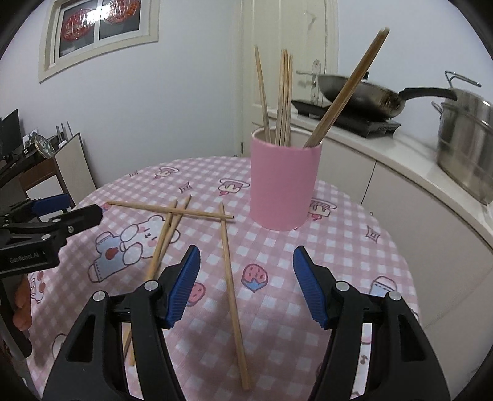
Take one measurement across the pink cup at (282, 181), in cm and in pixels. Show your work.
Physical span ≈ 7.4 cm
Endpoints: (250, 175), (313, 187)
Apparent span = √((313 - 250)² + (187 - 175)²) = 64 px
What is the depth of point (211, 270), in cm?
18.5
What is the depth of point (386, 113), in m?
0.392
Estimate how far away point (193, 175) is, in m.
0.346
